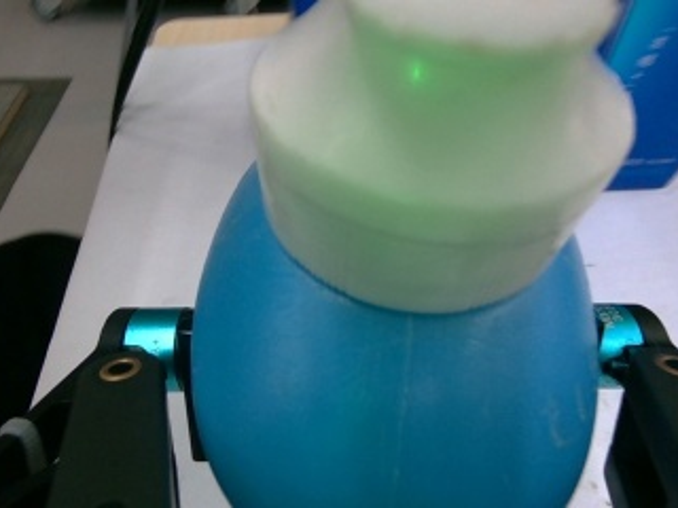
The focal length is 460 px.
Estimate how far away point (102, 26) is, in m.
1.769
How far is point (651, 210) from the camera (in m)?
0.298
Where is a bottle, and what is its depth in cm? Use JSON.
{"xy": [397, 343], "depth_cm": 6.2}
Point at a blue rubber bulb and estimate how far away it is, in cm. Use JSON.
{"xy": [371, 407], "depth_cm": 6.1}
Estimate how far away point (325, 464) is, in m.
0.062
